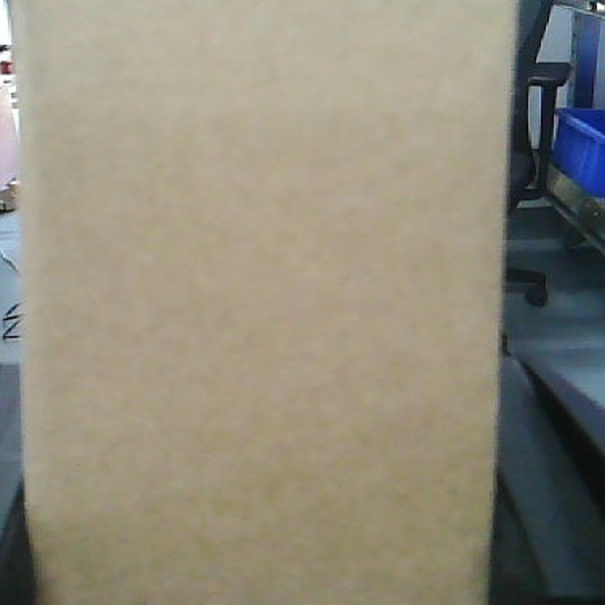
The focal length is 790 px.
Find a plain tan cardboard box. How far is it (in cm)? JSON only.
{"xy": [263, 205], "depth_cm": 7.5}
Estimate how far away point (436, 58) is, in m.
0.074
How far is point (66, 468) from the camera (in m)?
0.077
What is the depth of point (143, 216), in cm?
7.5
